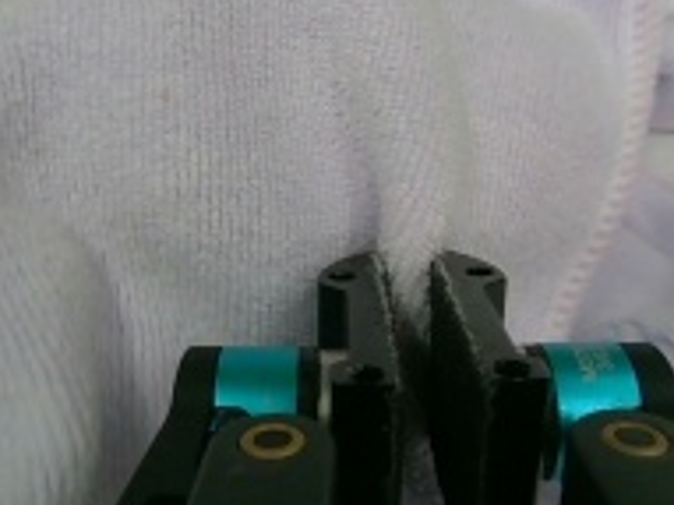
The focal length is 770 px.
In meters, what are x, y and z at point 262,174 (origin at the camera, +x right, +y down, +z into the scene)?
(-0.012, -0.013, 0.126)

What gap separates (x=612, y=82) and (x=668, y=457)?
0.377 feet

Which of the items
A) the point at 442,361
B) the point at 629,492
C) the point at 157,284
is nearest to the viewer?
the point at 629,492

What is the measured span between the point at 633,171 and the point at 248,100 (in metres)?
0.083

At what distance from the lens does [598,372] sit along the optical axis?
82 millimetres

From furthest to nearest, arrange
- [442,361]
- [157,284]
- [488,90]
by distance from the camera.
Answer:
[488,90] → [157,284] → [442,361]

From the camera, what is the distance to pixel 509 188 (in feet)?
0.488

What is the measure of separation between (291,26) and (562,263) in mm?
68

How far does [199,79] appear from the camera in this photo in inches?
4.98

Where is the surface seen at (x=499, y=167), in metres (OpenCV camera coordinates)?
(0.031, -0.016, 0.148)

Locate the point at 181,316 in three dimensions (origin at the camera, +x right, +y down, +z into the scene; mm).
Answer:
(-26, 11, 127)

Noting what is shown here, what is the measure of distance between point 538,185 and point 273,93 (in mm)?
56

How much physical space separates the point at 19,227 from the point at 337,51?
0.060 meters

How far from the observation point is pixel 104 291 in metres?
0.124

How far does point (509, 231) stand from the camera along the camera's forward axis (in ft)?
0.482

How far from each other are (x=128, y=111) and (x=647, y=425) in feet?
0.301

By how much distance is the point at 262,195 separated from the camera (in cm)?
12.5

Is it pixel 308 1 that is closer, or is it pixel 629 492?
pixel 629 492

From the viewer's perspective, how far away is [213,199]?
0.407ft

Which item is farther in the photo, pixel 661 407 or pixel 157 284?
pixel 157 284

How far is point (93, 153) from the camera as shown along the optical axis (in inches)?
4.96

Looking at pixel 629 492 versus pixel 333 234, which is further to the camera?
pixel 333 234

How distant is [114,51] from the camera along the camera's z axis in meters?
0.127
